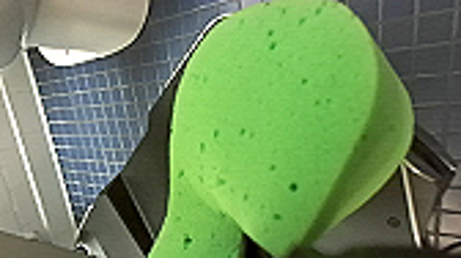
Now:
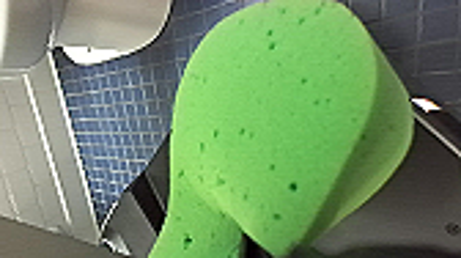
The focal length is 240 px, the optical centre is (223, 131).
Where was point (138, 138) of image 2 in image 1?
[116, 141]
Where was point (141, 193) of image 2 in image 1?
[116, 195]
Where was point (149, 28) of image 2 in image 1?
[127, 31]
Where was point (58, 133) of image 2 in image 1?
[35, 136]
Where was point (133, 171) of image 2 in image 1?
[111, 174]
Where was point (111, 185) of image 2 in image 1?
[89, 187]
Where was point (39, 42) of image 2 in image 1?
[11, 42]
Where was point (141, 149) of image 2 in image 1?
[119, 152]
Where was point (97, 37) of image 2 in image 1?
[72, 39]
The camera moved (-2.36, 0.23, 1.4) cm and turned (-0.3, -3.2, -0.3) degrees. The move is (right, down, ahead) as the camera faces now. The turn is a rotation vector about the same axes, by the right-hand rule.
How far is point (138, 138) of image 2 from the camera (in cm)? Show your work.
Same point in image 1: (116, 141)
Lens distortion: small
Corrected for the turn = (116, 141) rotated by (0.3, 3.2, 0.3) degrees = (132, 139)
Parallax in x = 132 - 138 = -6 px, too small to triangulate
Estimated depth ≈ 82.3 cm
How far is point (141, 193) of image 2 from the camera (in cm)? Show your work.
Same point in image 1: (116, 195)
Lens distortion: small
Corrected for the turn = (116, 195) rotated by (0.3, 3.2, 0.3) degrees = (132, 192)
Parallax in x = 132 - 141 = -9 px, too small to triangulate
Estimated depth ≈ 47.1 cm
